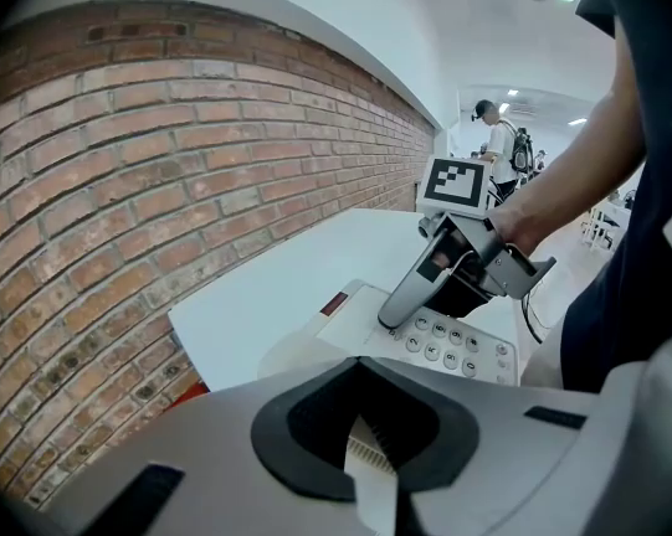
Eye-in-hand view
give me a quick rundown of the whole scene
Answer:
A person's arm is holding a handheld gripper over a white device with a keypad, on a white table beside a brick wall. A black and white patterned panel is mounted on that gripper. In the background, someone in a cap and light shirt is standing with a backpack on.
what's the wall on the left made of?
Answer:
The wall on the left is made of brick.
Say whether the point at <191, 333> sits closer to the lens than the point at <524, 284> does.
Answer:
no
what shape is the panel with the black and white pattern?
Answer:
roughly square
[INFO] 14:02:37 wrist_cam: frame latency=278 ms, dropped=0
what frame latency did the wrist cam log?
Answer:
278 ms
